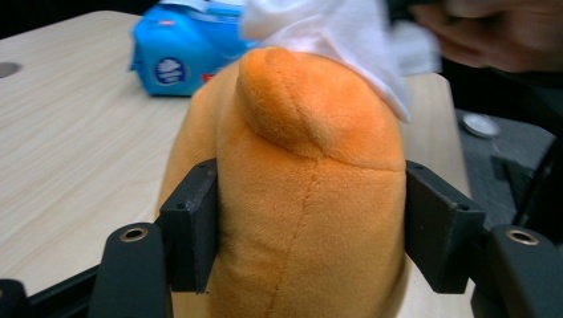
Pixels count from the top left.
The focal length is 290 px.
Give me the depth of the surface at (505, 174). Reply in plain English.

It's roughly 121.6 cm from the lens.

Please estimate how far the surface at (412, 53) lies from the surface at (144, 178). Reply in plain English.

Somewhere around 20.2 cm.

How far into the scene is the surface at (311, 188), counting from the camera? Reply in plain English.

7.2 cm from the camera.

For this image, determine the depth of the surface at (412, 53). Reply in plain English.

Around 12.6 cm.

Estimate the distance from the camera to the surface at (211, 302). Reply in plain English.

I'd say 8.1 cm.

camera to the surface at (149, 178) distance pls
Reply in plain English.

Close to 22.5 cm.

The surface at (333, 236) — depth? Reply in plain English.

Depth: 7.2 cm.

